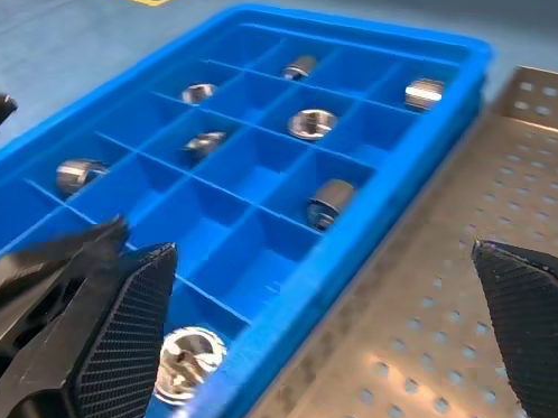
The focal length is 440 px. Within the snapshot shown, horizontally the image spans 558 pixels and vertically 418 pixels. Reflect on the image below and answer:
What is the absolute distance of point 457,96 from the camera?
0.289 metres

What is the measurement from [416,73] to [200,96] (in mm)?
180

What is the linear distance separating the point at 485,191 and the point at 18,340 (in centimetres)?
29.0

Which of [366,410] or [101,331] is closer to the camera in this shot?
[101,331]

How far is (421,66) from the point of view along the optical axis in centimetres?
34.3

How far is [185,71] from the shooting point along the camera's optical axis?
387 millimetres

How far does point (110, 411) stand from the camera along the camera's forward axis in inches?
2.65

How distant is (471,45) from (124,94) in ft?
0.871

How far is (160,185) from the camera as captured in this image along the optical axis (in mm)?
326

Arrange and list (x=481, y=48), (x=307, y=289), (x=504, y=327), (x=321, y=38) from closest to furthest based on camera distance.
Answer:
(x=504, y=327) < (x=307, y=289) < (x=481, y=48) < (x=321, y=38)

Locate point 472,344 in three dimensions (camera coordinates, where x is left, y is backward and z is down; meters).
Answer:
(-0.101, -0.232, 0.071)

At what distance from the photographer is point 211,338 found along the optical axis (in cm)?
23.2

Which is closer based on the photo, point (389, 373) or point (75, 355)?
point (75, 355)

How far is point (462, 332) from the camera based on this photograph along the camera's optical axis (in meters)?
0.237

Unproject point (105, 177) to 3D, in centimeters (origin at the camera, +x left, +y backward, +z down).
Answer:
(11.9, -30.2, -2.2)

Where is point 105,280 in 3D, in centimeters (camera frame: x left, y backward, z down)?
(3.0, -7.7, 1.2)

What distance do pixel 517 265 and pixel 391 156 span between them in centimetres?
17.6

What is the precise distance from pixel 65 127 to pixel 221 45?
0.549 feet

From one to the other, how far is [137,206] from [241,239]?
106mm

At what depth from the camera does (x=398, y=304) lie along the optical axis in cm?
25.3

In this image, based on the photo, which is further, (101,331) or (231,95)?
(231,95)

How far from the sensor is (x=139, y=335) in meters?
0.078

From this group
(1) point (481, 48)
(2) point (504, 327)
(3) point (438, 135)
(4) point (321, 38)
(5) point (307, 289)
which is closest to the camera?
(2) point (504, 327)
